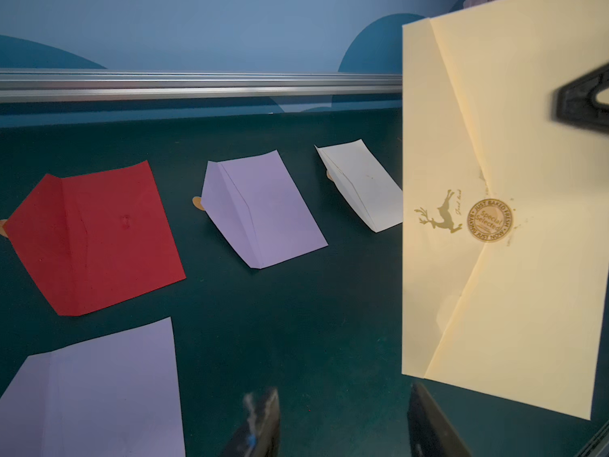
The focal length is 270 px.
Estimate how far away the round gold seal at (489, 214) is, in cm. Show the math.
Physical span ≈ 2.4 cm
Opposite edges: (489, 199), (489, 241)
Span in the image = 241 − 199 = 42 px
Distance = focal length × physical span ÷ span in the image = 270 × 2.4 ÷ 42 = 15.4 cm
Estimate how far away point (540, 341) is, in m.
0.158
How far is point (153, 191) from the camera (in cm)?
40.2
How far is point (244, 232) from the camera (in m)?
0.397
